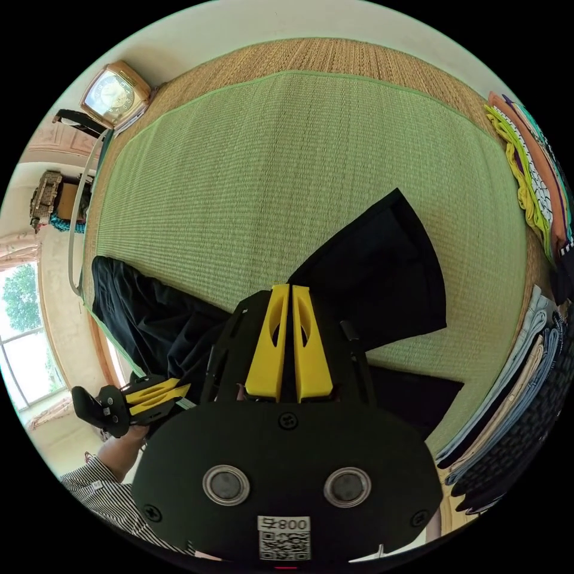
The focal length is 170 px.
dist the surface at (323, 238) to the surface at (377, 327)? Roughly is fine. Don't use digits.

One hundred twenty-seven millimetres

The surface at (228, 296) is how far from the camera? Roughly is fine. Don't use digits.

Two hundred thirty-four millimetres

Depth estimate for the surface at (370, 321), please. Roughly is fine. Don't use digits.

One hundred eighty-six millimetres

I want the one farther from the camera, the surface at (165, 267) or the surface at (323, 238).

The surface at (165, 267)

How far from the camera would you say the surface at (377, 327) is? Roughly is fine. Don't use digits.

One hundred eighty-five millimetres

checking depth order, the surface at (191, 272) or the surface at (353, 211) nearer the camera?

The surface at (353, 211)

The surface at (370, 321) and the surface at (353, 211): distance? Roughly is fine. Don't use digits.

One hundred thirty-three millimetres

